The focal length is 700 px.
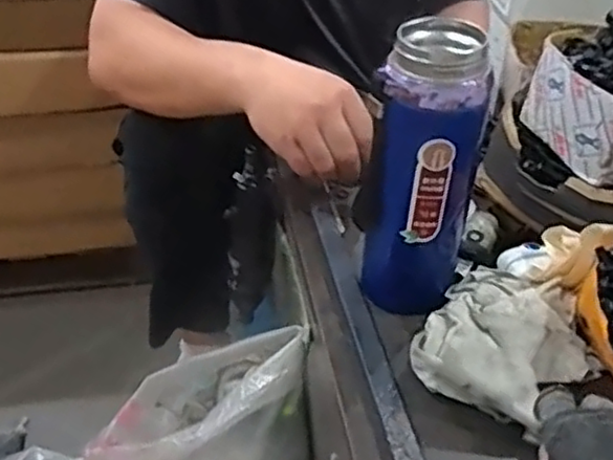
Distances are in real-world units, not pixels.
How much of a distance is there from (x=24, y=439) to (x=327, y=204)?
0.830 metres

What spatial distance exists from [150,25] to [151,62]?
4.1cm

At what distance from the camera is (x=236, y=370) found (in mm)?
758

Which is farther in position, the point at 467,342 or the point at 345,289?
the point at 345,289

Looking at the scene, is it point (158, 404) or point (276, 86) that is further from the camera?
point (158, 404)

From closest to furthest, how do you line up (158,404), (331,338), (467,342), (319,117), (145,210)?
1. (467,342)
2. (331,338)
3. (319,117)
4. (158,404)
5. (145,210)

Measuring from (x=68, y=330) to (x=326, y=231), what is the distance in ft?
3.060

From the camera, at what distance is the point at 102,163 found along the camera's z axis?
4.394 feet

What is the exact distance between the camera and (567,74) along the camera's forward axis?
0.617 metres

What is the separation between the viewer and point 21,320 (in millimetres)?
1435

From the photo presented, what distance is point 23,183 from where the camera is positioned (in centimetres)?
136.2

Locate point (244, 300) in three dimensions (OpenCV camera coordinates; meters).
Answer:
(-0.072, 0.083, 0.813)

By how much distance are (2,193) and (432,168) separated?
1.107 m

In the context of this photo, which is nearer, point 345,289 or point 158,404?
point 345,289

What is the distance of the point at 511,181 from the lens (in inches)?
27.41

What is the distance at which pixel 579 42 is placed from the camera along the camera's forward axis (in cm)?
66.6

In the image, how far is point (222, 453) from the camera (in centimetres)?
69.6

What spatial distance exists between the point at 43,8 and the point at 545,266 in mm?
933

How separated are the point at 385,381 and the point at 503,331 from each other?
0.100 meters

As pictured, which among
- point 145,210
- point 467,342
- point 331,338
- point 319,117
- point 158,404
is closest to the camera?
point 467,342

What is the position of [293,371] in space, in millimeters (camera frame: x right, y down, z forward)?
(-13, 142, 689)

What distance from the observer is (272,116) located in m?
0.668

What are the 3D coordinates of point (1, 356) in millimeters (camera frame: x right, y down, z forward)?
(-621, 260, 1396)
